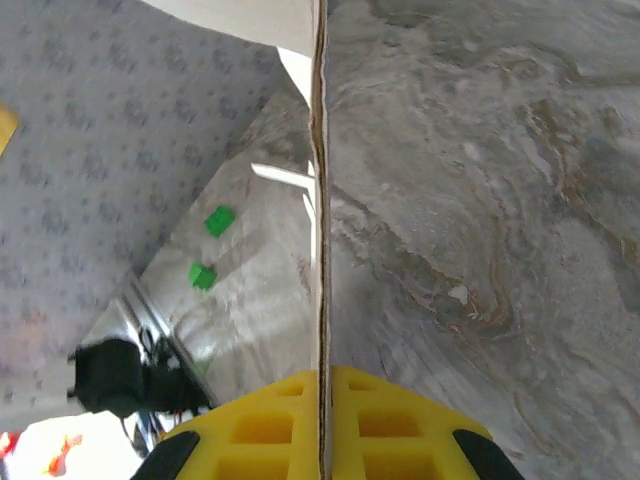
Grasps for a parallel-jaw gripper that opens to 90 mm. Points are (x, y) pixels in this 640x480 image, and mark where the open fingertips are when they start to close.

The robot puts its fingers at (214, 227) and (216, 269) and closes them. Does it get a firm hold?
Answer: No

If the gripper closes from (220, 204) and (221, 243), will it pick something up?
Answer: Yes

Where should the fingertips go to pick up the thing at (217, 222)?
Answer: [[205, 241], [237, 202]]

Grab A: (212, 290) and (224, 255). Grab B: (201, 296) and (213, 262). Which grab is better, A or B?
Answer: B

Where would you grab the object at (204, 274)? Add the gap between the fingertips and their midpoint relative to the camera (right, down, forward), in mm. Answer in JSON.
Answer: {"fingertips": [[198, 290], [213, 267]], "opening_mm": 44, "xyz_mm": [-185, 62, 627]}

